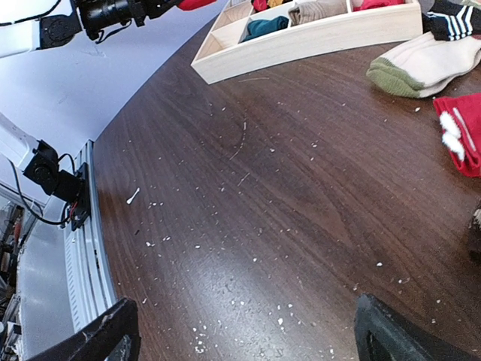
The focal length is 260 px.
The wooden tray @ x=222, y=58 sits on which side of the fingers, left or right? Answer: left
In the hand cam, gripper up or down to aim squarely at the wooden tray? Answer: up
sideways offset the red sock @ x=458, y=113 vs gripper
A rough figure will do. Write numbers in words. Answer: seven inches to the right
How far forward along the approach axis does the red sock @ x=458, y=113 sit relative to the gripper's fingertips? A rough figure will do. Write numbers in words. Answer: four inches
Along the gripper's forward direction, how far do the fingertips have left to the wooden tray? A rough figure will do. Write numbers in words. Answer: thirteen inches
